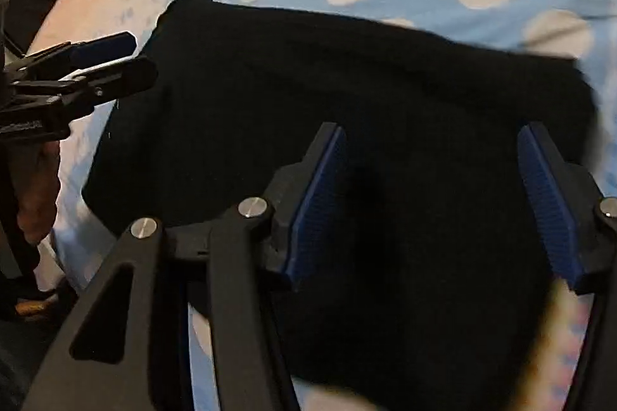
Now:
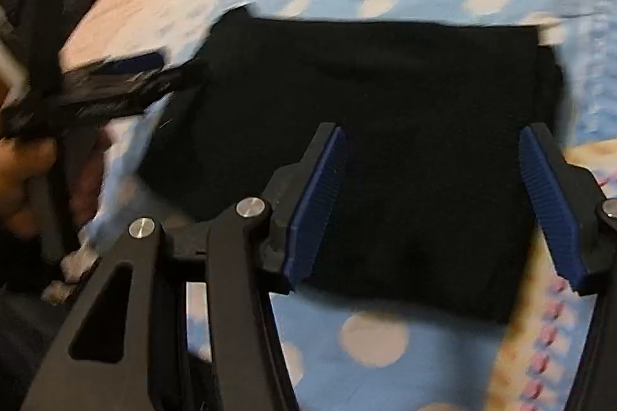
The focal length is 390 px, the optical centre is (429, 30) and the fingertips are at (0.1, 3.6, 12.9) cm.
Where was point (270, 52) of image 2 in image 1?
[231, 47]
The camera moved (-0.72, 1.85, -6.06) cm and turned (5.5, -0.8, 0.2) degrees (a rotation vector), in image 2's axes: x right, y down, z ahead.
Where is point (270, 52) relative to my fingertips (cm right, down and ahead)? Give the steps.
Match in image 1: (231, 47)
Lens distortion: too large to triangulate
Depth ≈ 26.5 cm
Right of the camera ≈ -11.6 cm
Down from the camera ≈ 1.6 cm
From the fingertips = (right, down, depth) − fingertips = (-11.6, 1.6, 26.5) − (0.1, 3.6, 12.9) = (-11.7, -2.0, 13.6) cm
If I closed now, would that point be between the fingertips? no
